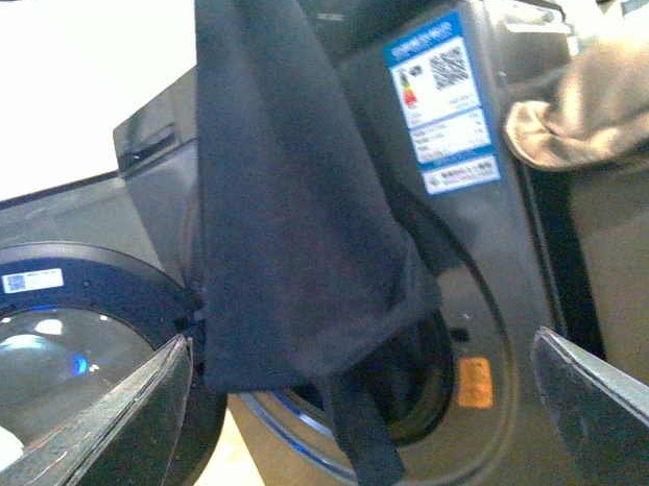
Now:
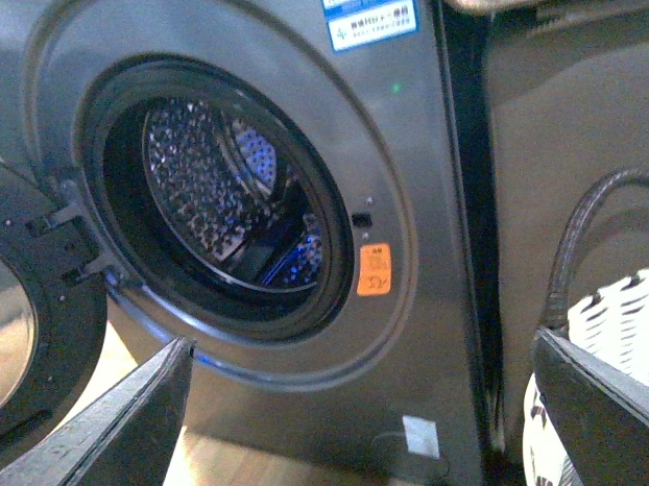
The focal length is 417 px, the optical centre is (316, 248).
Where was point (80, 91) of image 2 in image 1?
hidden
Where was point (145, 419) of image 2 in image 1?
on the gripper
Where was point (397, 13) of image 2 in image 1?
[481, 166]
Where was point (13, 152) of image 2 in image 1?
[170, 263]
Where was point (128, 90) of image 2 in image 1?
hidden
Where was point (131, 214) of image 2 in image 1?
hidden
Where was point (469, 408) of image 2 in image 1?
out of view
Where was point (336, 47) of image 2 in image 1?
[430, 192]
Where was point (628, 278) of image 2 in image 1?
out of view
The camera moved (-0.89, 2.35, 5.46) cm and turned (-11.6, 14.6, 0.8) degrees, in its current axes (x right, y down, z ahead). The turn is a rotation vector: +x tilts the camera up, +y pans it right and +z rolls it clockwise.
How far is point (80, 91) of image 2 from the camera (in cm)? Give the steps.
Match in image 1: hidden, so can't triangulate
Depth ~ 44.2 cm
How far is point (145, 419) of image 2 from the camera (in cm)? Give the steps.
Match in image 1: it moves with the camera, so can't triangulate
Depth ~ 7.7 cm
